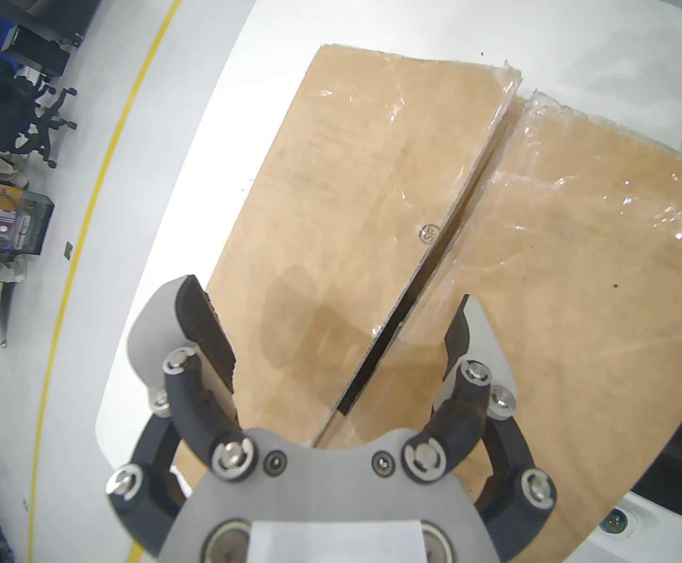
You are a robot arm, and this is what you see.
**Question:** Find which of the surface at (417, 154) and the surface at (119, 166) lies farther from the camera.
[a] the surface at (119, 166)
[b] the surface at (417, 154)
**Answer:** a

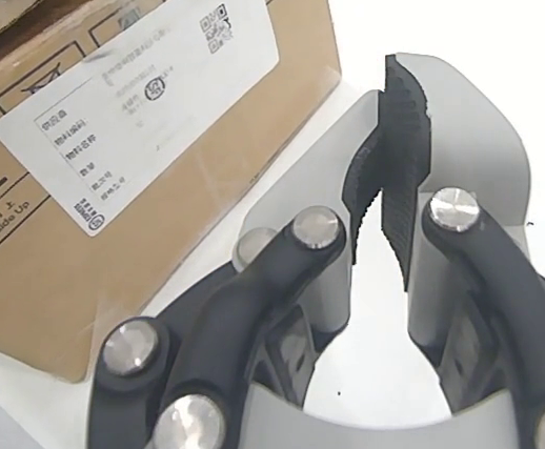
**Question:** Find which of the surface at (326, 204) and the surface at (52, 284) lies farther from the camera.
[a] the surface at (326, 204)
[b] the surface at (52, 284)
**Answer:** b

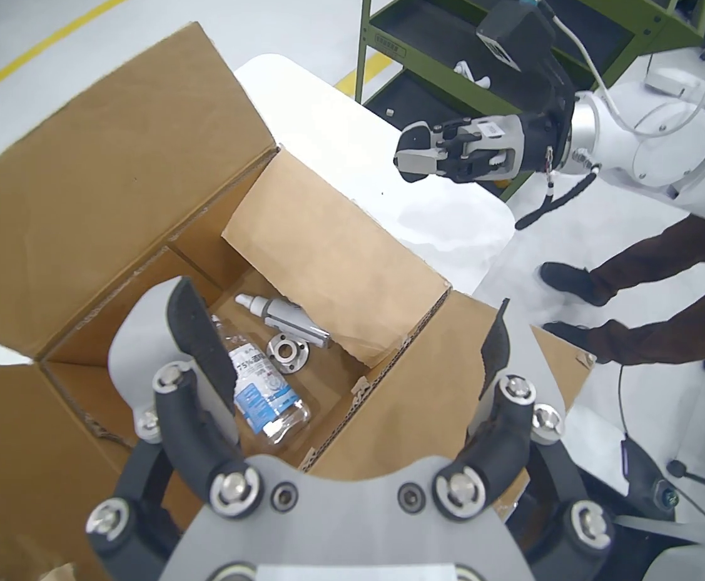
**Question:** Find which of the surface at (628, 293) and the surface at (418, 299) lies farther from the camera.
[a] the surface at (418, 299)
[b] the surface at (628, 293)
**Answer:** b

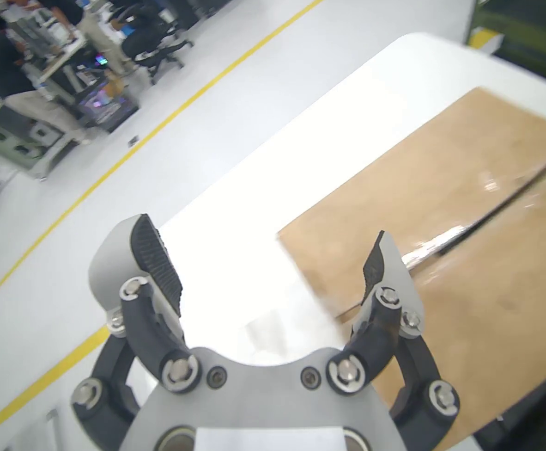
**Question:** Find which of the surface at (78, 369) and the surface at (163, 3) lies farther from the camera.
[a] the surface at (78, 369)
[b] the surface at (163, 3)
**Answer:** b

